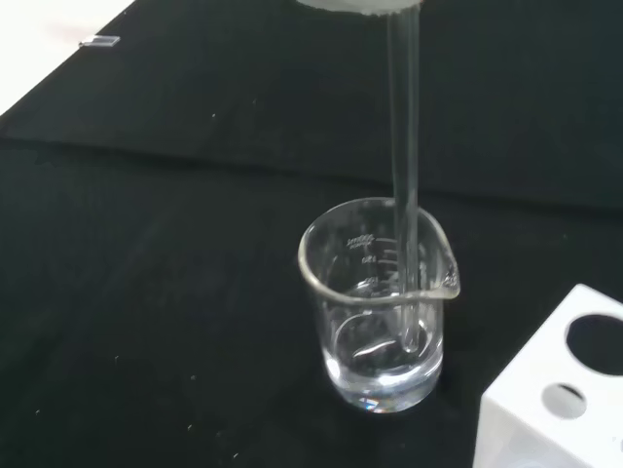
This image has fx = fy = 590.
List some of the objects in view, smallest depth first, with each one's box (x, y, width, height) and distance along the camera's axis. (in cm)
white rack with holes: [473, 285, 150, 183]; 21.8 cm
clear glass beaker: [298, 198, 161, 214]; 30.9 cm
small clear plastic piece: [80, 35, 41, 13]; 69.0 cm

